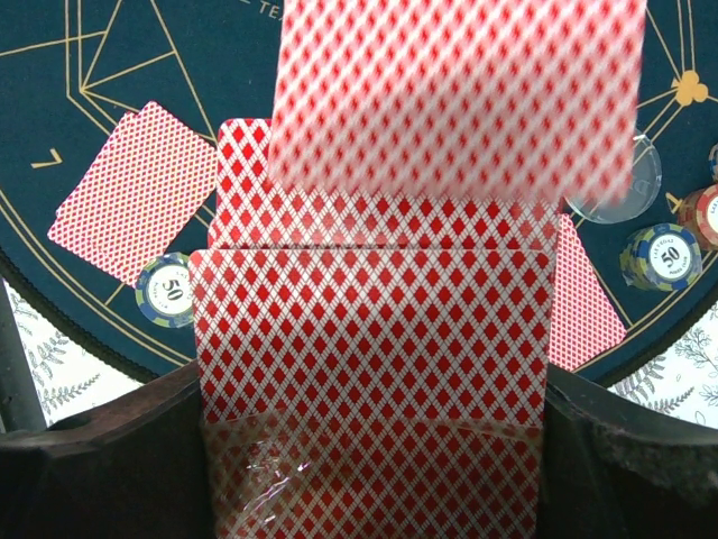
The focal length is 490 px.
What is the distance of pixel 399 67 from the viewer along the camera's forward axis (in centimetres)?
8.2

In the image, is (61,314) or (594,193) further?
(61,314)

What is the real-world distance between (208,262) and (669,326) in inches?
12.18

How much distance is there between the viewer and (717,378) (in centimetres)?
30.2

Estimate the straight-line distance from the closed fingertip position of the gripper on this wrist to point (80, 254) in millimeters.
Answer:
216

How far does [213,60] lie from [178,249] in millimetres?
117

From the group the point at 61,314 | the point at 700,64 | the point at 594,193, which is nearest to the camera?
the point at 594,193

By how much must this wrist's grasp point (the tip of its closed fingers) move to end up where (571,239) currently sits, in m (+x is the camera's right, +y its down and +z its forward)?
(0.129, -0.039, 0.149)

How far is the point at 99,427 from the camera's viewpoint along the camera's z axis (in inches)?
2.87

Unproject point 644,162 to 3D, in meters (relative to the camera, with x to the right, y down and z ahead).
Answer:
(0.180, -0.067, 0.299)

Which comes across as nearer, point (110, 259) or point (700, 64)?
point (110, 259)

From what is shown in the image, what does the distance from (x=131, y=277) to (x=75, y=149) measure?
0.083m

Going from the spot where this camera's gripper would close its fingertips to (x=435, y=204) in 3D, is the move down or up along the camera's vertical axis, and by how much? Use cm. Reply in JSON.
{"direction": "up", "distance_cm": 3.1}

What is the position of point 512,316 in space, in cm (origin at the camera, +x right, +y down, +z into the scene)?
(2.7, 0.8, 8.3)

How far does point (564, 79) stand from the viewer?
0.255 feet

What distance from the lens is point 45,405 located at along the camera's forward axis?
284 mm

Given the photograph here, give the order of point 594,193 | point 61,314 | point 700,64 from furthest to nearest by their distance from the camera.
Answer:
point 700,64 > point 61,314 > point 594,193

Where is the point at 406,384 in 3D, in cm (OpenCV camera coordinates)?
(0.9, 2.0, 8.6)

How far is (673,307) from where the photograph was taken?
299 millimetres

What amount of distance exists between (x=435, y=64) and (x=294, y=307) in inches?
1.88

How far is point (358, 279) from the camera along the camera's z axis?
3.33 inches

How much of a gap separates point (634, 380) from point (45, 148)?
38.6cm

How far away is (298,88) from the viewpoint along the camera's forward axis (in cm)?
8.6

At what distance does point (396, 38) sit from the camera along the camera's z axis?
0.082m

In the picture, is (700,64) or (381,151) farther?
(700,64)

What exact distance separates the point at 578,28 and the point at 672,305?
11.15 inches

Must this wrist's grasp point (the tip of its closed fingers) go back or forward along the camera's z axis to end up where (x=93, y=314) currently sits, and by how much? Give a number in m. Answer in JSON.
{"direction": "forward", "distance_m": 0.135}
